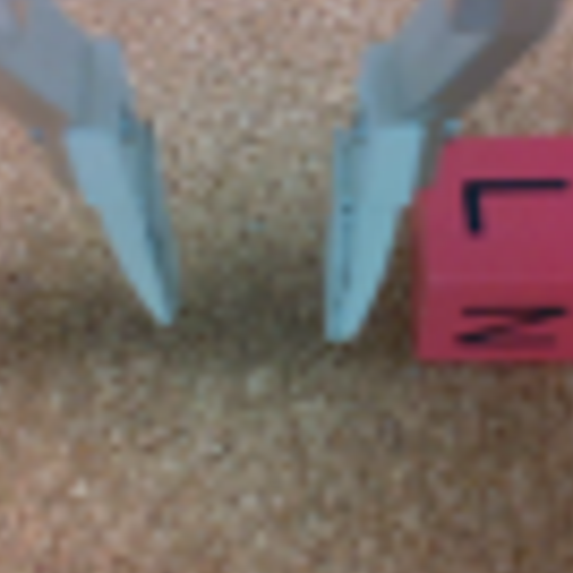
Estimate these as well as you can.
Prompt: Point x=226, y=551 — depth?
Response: About 17.2 cm from the camera.

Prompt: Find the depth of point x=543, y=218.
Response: Depth: 16.6 cm.

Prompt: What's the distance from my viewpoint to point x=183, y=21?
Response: Looks like 24.7 cm.

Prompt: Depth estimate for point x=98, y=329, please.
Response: The depth is 19.8 cm.

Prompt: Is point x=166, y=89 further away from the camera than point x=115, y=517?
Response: yep

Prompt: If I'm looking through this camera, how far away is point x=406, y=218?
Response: Point x=406, y=218 sits about 21.0 cm away.

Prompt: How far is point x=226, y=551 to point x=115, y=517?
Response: Around 2.3 cm.

